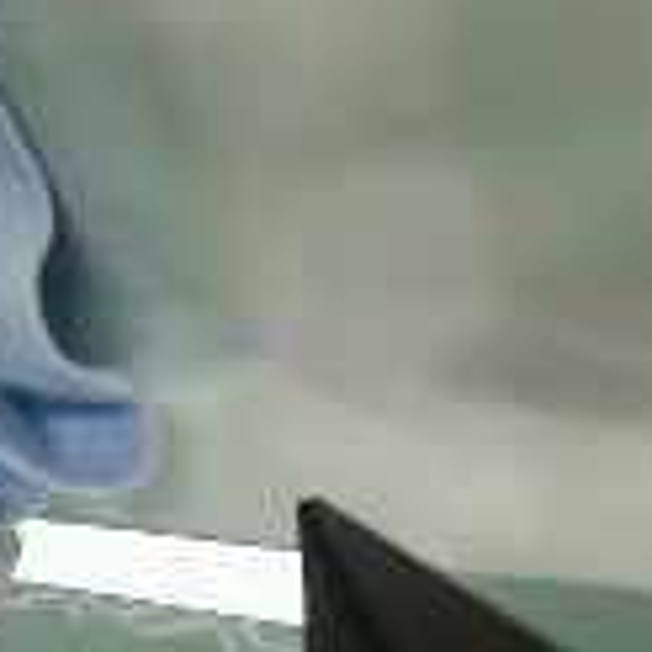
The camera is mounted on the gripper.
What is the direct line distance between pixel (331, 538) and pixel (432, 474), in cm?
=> 2.1 centimetres
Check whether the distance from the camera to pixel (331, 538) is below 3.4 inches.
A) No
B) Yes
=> A)
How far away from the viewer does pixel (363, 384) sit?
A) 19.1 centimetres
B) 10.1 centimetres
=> A)
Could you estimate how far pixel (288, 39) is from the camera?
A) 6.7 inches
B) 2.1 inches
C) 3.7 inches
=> A)
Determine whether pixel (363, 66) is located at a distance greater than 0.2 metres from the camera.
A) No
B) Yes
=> A)
